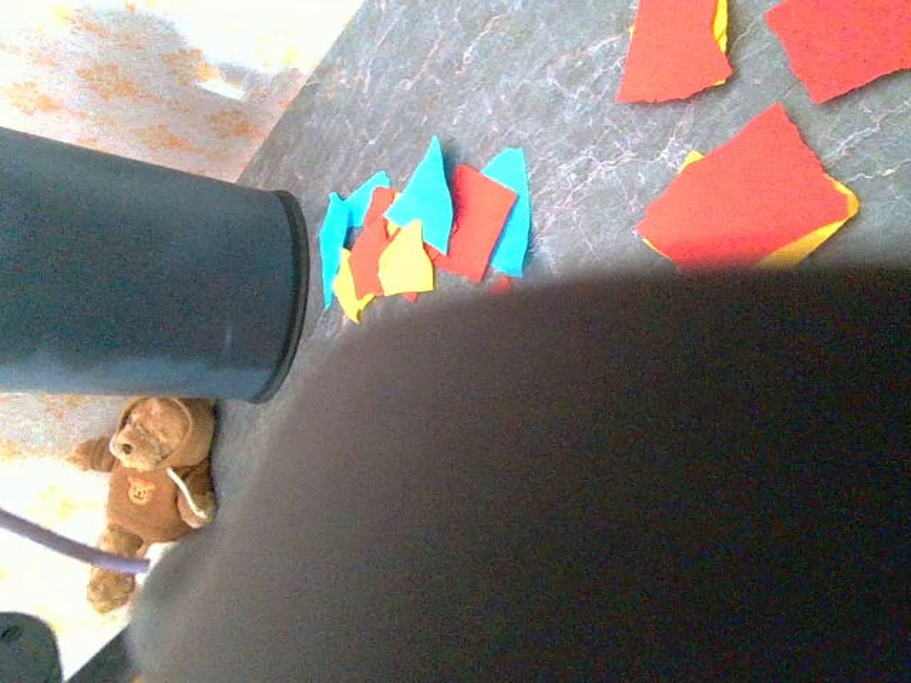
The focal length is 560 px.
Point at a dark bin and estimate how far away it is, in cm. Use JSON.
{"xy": [153, 278], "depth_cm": 44.7}
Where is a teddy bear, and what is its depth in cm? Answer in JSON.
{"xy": [157, 454], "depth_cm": 65.4}
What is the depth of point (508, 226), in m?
0.319
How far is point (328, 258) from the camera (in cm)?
49.3
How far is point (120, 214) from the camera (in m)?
0.438
